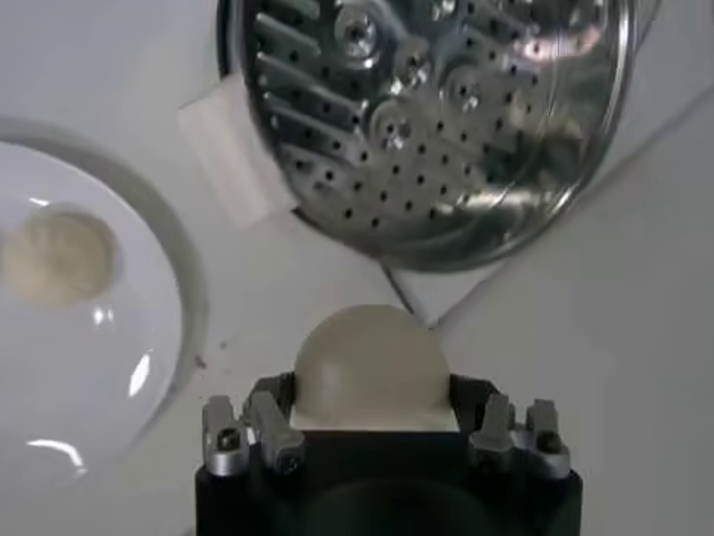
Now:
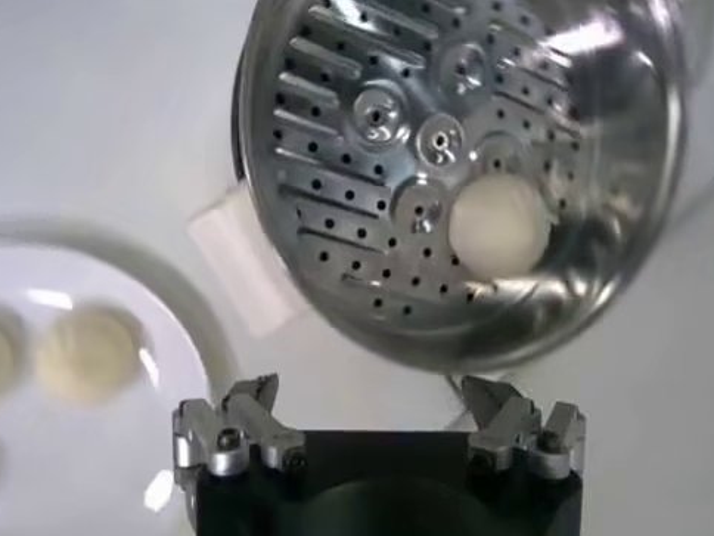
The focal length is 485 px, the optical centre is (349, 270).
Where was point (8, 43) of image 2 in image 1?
out of view
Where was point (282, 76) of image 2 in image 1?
out of view
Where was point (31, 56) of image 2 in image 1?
out of view
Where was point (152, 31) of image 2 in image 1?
out of view
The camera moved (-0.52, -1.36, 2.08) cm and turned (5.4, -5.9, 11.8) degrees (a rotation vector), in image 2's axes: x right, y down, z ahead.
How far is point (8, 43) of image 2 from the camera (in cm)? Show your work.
Match in image 1: out of view, so can't triangulate
Depth: about 39.8 cm
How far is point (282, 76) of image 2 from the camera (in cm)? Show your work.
Match in image 1: out of view, so can't triangulate
Depth: about 32.3 cm
